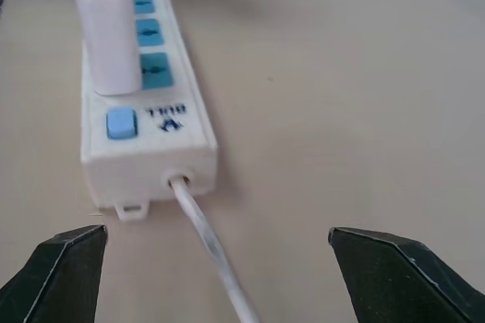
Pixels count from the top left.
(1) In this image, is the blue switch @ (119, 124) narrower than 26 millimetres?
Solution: Yep.
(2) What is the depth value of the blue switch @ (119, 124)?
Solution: 16.4 centimetres.
